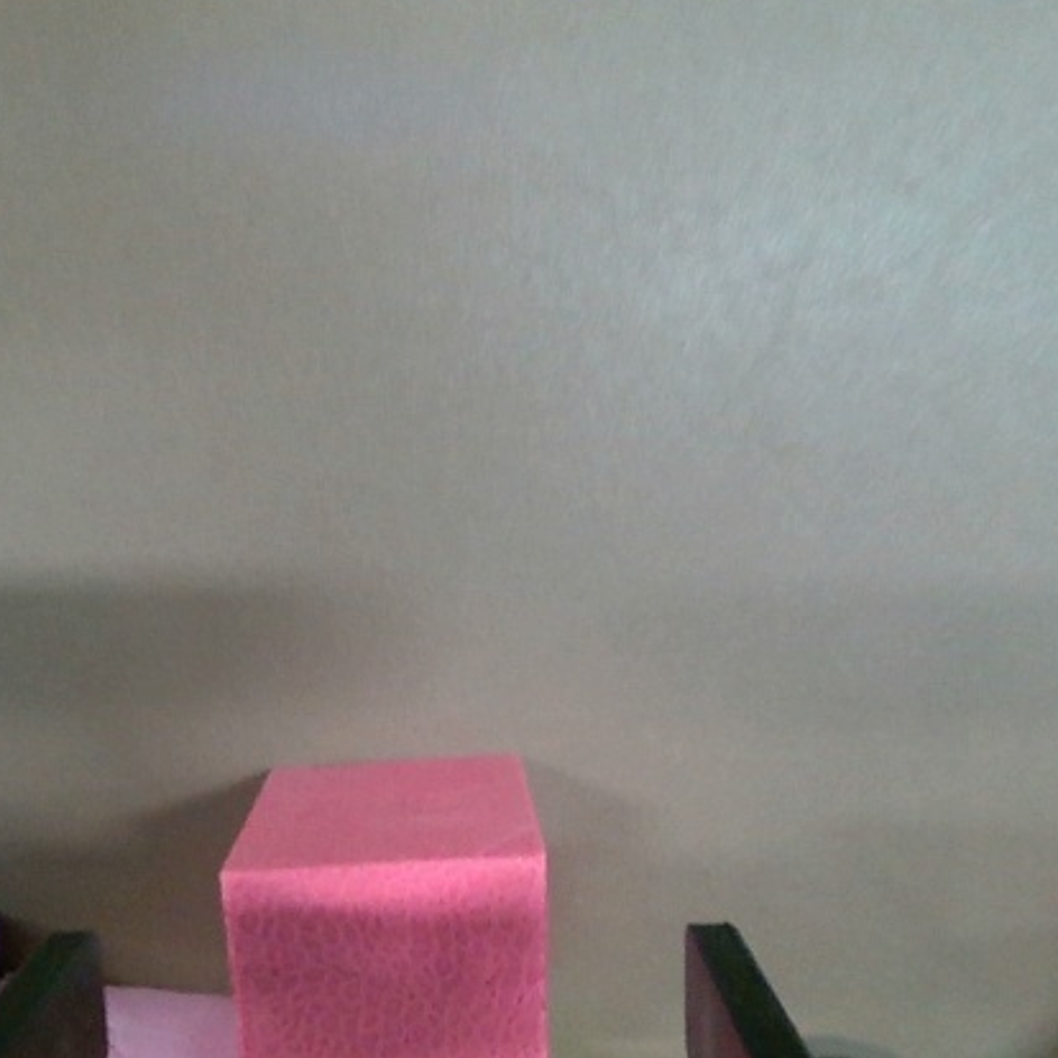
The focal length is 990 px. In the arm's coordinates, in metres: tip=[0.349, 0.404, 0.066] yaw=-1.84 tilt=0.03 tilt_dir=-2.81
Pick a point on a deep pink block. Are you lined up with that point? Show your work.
Deep pink block: pixel (387, 954)
Going straight down, the gripper lands at: (400, 911)
Error right in the image ≈ -0.003 m
Error up in the image ≈ -0.008 m
Image right, in the arm's axes = (cos(yaw), sin(yaw)) = (cos(-1.84), sin(-1.84)) = (-0.266, -0.964)
Image up, in the arm's axes = (-sin(yaw), cos(yaw)) = (0.964, -0.266)
Move = error right * image right + error up * image up = -0.003 * (-0.266, -0.964) + (-0.008) * (0.964, -0.266) = (-0.007, 0.005) m
Target = tip + move = (0.349, 0.404) + (-0.007, 0.005) = (0.342, 0.409) m
Length of the move = sqrt((-0.007)^2 + 0.005^2) = 0.009 m
Lined up (within 0.02 m)? 0.009 < 0.02, so yes
